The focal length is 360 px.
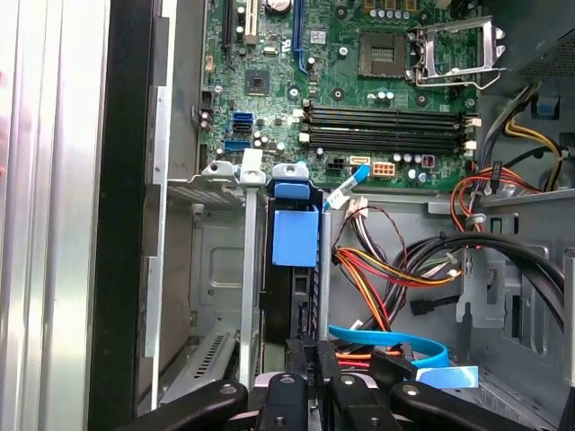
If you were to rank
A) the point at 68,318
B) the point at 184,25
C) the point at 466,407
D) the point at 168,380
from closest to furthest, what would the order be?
1. the point at 466,407
2. the point at 168,380
3. the point at 184,25
4. the point at 68,318

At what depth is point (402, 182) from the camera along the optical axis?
1.029 feet

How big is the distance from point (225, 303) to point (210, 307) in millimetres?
13

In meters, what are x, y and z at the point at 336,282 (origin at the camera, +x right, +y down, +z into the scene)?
(0.044, 0.056, 0.323)

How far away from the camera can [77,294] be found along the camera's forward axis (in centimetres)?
32.2

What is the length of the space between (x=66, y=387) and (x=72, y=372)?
0.048ft

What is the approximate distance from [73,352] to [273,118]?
0.28 meters

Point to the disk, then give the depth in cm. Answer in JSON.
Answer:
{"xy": [292, 301], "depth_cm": 17.2}

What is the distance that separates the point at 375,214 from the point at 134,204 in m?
0.22

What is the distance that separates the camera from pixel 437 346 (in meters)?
0.17

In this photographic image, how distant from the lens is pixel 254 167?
25.0 centimetres

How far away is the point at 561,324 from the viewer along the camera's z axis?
0.20 m

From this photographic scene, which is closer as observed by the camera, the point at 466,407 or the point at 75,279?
the point at 466,407

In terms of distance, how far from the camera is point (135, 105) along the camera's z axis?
0.502 feet

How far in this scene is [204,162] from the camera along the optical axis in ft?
1.01

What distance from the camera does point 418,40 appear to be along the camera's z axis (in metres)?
0.31

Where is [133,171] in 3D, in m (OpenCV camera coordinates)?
(-0.066, -0.021, 0.152)

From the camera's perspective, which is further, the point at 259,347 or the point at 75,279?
the point at 75,279
